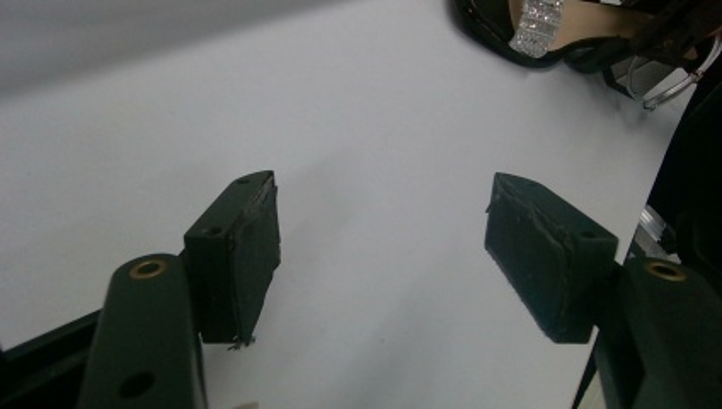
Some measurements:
Input: Camera-to-surface at (484, 224) range?
A. 10.3 cm B. 19.8 cm
Output: B
Input: Hey, which is nearer the camera, the surface at (293, 259) or the surface at (96, 363)?
A. the surface at (96, 363) B. the surface at (293, 259)
Output: A
Input: What's the z-distance of the surface at (467, 256) from the camera?
A. 18.4 cm B. 10.2 cm
Output: A
Input: Tell which is farther away: the surface at (697, 338) or the surface at (373, 321).
A. the surface at (373, 321) B. the surface at (697, 338)
Output: A
Input: What depth would a depth sensor at the camera report for the surface at (259, 329)?
A. 23.9 cm B. 12.8 cm C. 6.9 cm
Output: B
Input: Please determine how far apart the surface at (484, 224) and the surface at (259, 329) are.
A. 6.3 cm B. 25.9 cm C. 12.8 cm
Output: C
